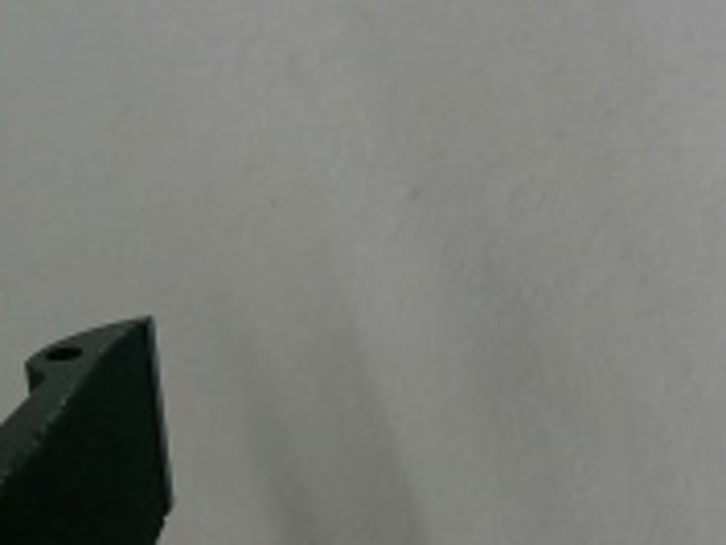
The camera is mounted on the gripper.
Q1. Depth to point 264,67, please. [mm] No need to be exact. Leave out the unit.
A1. 182

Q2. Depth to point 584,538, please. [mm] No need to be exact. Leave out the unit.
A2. 168

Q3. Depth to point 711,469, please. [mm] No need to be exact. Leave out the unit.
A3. 171

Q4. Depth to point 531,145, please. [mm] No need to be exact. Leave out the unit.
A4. 180

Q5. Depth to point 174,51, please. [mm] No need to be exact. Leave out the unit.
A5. 182

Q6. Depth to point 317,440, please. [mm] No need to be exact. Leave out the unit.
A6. 170

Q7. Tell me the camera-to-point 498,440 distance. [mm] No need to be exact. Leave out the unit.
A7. 171

